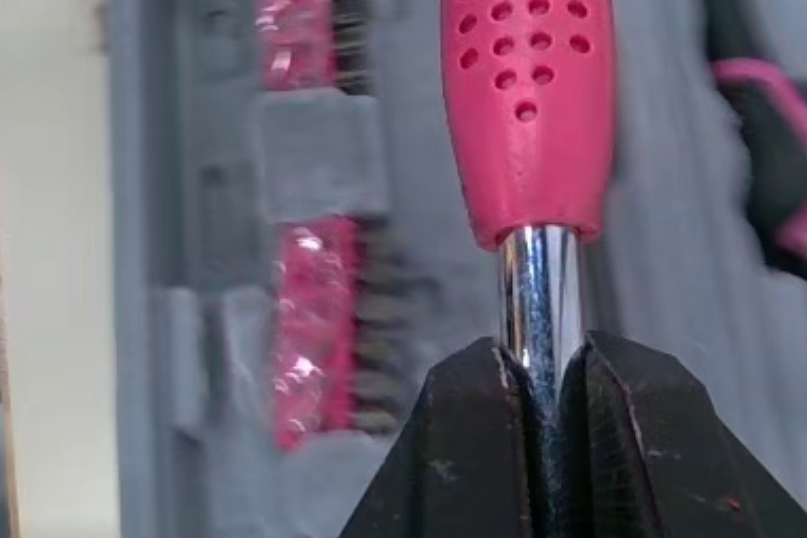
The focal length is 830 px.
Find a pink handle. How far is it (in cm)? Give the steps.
Position in the image: (526, 24)
Edges: (444, 18), (611, 14)
Span in pixels = sqrt((611 - 444)^2 + (18 - 14)^2) = 167 px
True span ≈ 2.2 cm
Depth = focal length * true span / span in pixels = 830 * 2.2 / 167 = 10.9 cm
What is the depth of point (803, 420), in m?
0.166
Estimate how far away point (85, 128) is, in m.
0.209
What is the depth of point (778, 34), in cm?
19.0
